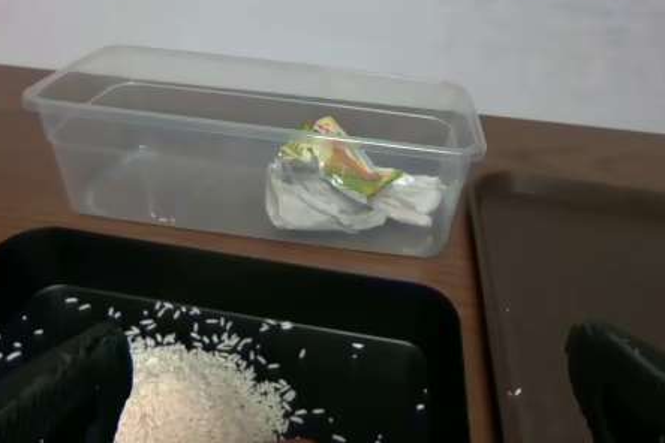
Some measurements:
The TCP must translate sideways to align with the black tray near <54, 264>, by 185 millimetres left.
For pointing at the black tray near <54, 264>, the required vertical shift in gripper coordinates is down.
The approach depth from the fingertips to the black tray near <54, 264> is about 179 millimetres.
